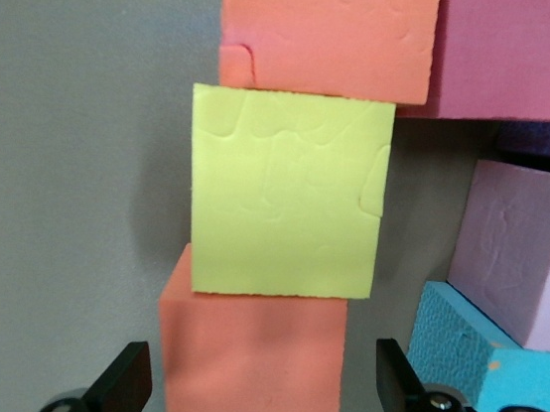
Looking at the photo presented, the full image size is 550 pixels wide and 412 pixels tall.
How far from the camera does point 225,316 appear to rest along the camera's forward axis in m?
0.123

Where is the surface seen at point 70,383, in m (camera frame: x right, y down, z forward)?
(-0.103, 0.090, 0.197)

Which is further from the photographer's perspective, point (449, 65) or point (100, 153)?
point (100, 153)

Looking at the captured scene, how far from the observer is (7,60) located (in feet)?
0.530

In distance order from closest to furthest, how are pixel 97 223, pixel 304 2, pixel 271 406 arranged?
pixel 304 2 < pixel 271 406 < pixel 97 223

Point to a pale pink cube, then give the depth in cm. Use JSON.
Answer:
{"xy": [541, 258], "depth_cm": 13.2}

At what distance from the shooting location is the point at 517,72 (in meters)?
0.112

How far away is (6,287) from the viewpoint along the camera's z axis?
0.603ft

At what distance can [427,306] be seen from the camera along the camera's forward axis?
0.616 ft

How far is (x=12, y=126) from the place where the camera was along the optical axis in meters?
0.168

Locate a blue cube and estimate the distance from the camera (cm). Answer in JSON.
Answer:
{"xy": [485, 361], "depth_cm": 14.0}

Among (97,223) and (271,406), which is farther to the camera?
(97,223)

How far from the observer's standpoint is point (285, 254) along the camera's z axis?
0.121 meters

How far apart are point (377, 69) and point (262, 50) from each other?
0.110 ft

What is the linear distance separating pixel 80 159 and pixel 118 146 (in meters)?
0.018

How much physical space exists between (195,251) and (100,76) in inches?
3.80

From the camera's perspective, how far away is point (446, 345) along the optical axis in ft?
0.549

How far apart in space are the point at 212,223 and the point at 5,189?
11.6 centimetres

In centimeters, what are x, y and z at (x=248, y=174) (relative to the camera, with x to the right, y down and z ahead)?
(-0.8, -0.9, 11.4)
